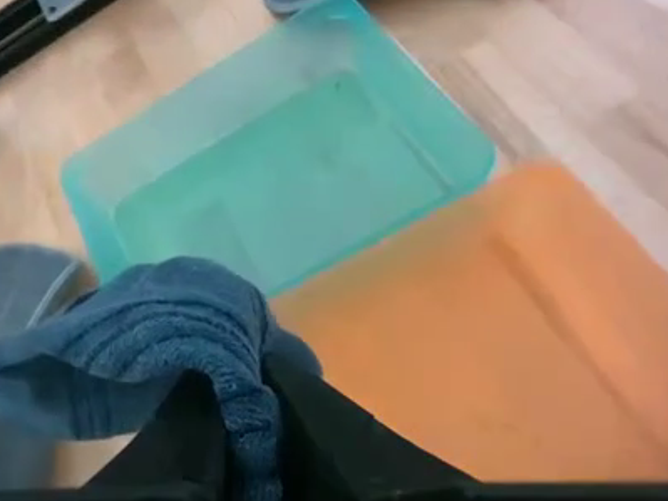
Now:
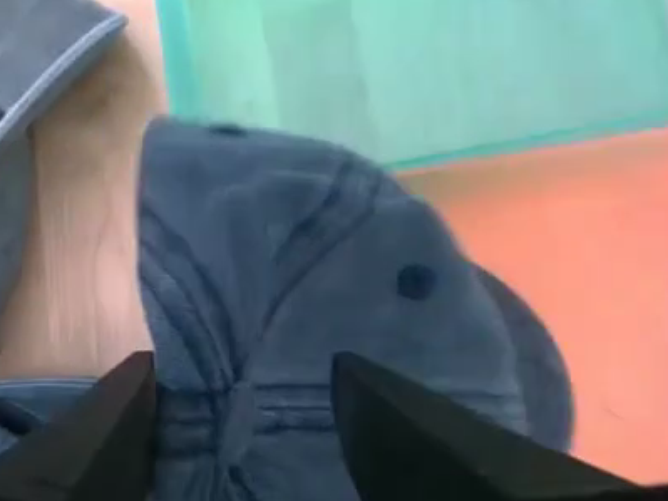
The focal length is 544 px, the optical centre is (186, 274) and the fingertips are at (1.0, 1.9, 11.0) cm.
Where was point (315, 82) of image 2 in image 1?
[212, 250]
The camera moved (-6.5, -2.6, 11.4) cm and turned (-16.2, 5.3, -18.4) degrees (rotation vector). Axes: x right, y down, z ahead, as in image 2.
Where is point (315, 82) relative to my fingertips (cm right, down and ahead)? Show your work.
In image 1: (212, 250)
Lens distortion: small
Corrected for the turn = (212, 250) rotated by (16.2, -5.3, 18.4) degrees = (194, 94)
Parallax in x = 194 - 315 = -121 px
Pixels from centre = 194 - 186 = 8 px
Depth = (focal length × move right - pixels from centre × move ahead) / parallax = (544 × (-6.5) - 8 × 11.4) / (-121) = (-3536 - 91.2) / (-121) = -3627.2 / (-121) = 30.0 cm
Right of the camera = (x - centre x) × depth / focal length = (315 - 186) × 30.0 / 544 = 7.1 cm
Down from the camera = (y - centre y) × depth / focal length = (82 - 274) × 30.0 / 544 = -10.6 cm
From the fingertips = (right, down, depth) - fingertips = (7.1, -10.6, 30.0) - (1.0, 1.9, 11.0) = (6.1, -12.5, 19.0) cm
Would the fingertips close on that exact spot? no
